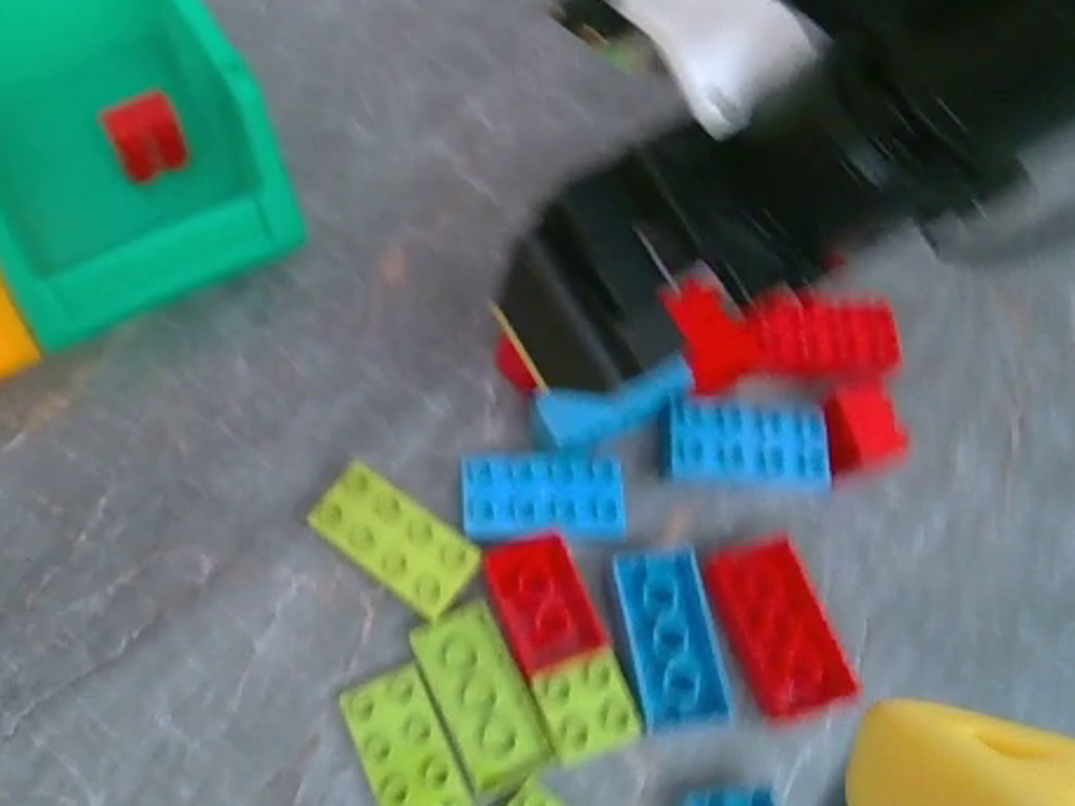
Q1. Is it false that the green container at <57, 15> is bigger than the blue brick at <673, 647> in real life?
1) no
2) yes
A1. 1)

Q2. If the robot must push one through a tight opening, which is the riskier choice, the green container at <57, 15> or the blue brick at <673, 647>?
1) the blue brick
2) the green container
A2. 2)

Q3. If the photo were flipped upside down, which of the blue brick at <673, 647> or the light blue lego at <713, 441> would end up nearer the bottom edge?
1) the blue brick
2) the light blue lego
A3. 2)

